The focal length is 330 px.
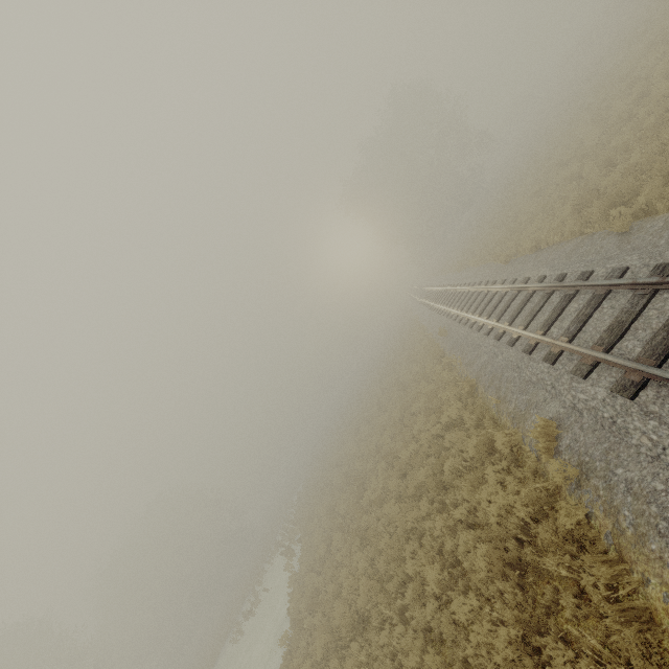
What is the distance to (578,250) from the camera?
997 cm

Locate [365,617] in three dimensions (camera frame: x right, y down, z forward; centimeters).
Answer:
(89, 815, 964)

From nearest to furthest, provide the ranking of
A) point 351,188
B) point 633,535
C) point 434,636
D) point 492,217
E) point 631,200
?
point 633,535 → point 434,636 → point 631,200 → point 492,217 → point 351,188

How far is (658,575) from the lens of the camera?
12.4ft

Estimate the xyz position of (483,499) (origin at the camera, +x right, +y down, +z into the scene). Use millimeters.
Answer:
(3190, 3526, 7164)

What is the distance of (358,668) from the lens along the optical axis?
27.1 feet

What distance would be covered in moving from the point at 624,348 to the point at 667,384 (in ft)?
4.50

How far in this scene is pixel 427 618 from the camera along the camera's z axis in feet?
22.7

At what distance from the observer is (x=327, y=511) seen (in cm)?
2053

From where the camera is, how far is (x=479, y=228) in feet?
105

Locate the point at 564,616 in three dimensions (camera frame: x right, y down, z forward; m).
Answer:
(3.19, 3.90, 4.64)

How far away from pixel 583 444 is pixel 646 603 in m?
2.20

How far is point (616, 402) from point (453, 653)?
5164 millimetres

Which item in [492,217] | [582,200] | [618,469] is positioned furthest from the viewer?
[492,217]

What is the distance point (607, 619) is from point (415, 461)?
787cm

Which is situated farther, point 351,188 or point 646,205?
point 351,188

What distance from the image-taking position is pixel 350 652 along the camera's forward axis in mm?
8758

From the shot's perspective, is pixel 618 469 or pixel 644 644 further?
pixel 618 469

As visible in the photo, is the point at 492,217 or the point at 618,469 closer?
the point at 618,469

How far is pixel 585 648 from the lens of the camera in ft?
13.2
